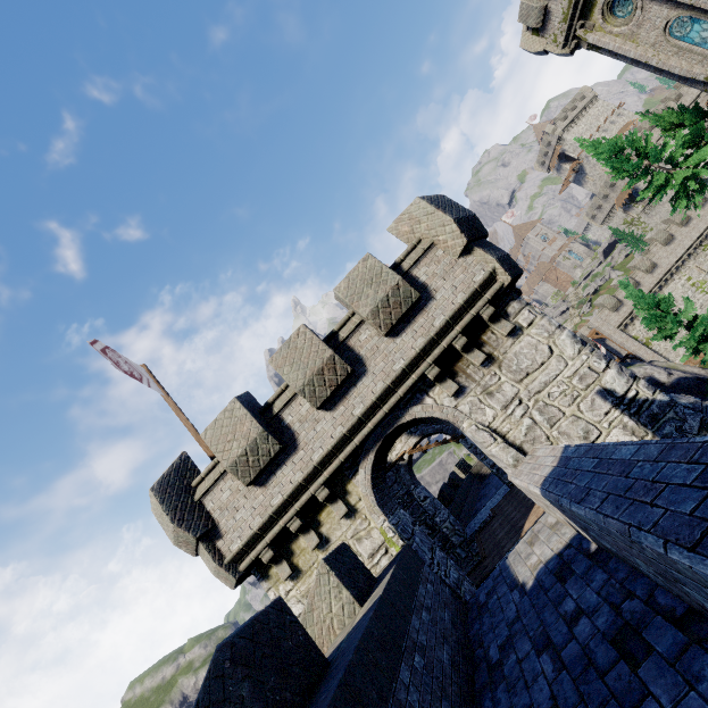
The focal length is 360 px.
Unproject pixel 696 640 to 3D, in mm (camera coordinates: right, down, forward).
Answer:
(2727, 2283, 2866)

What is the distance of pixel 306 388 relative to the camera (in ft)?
29.4

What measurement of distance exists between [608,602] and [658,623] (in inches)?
35.4

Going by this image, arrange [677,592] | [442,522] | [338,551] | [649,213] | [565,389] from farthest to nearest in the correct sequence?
[649,213], [442,522], [565,389], [338,551], [677,592]

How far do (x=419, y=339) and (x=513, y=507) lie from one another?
7806mm

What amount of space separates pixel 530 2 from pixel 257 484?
34103mm

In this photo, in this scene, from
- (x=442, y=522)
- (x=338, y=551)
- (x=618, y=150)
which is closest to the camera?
(x=338, y=551)

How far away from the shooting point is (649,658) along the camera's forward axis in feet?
10.1

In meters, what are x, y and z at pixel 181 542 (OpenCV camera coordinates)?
(-4.43, 4.84, 9.32)

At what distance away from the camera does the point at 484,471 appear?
25.1 m

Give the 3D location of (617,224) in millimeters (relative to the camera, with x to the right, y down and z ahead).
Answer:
(50595, -24834, 69696)

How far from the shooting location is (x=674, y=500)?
2.42 m

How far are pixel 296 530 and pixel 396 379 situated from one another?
438 centimetres

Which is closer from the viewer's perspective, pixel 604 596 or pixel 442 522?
pixel 604 596

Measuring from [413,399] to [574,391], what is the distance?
367cm

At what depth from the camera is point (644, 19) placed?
2179 centimetres

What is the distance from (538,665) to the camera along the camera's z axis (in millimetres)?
4229

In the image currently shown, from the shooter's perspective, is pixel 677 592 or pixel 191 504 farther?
pixel 191 504

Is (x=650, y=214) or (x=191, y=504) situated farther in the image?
(x=650, y=214)

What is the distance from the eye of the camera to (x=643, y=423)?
7804 millimetres

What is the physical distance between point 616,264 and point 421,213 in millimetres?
88238

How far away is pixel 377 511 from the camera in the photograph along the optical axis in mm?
8647

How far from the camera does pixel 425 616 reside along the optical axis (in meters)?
5.77
